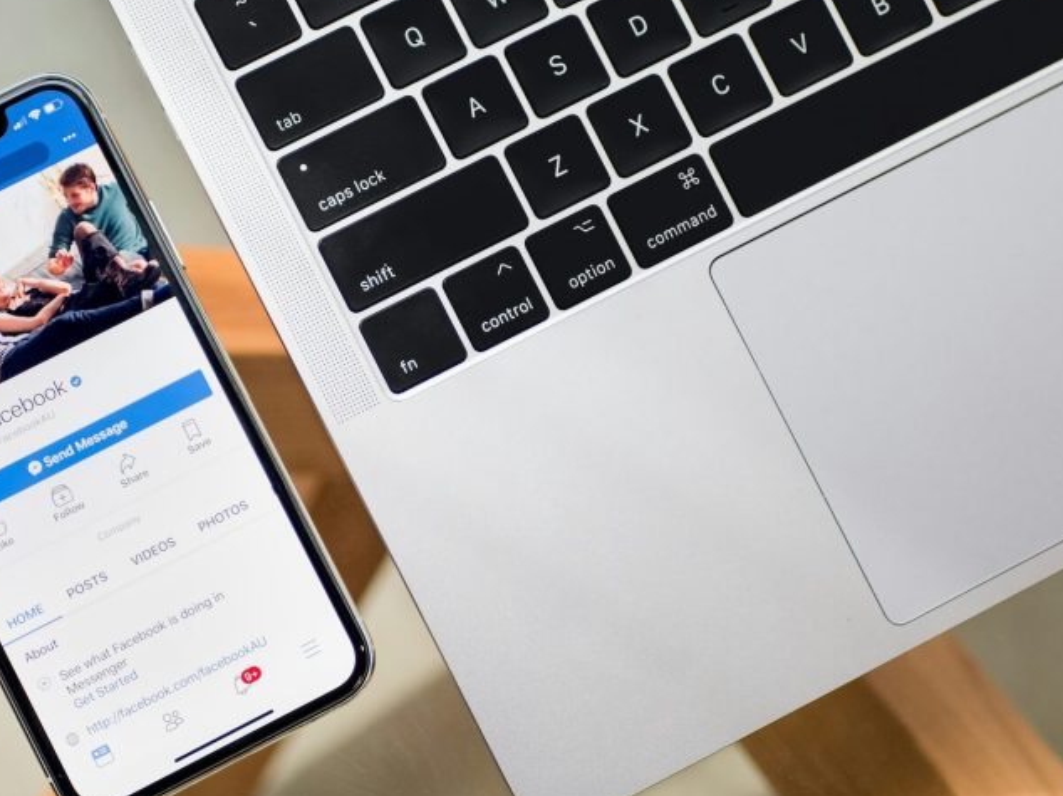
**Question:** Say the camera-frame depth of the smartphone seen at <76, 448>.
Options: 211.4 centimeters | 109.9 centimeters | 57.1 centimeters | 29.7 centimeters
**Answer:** 29.7 centimeters

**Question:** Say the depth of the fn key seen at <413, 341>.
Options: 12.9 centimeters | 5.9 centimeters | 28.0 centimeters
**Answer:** 28.0 centimeters

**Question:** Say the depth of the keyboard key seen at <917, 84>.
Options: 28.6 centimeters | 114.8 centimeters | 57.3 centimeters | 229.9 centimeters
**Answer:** 28.6 centimeters

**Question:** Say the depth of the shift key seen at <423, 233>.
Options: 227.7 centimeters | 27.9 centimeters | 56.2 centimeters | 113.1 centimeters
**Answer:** 27.9 centimeters

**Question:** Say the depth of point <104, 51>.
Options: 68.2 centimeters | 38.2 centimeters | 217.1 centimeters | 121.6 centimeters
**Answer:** 38.2 centimeters

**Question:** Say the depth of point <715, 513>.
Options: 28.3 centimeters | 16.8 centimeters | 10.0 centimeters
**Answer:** 28.3 centimeters

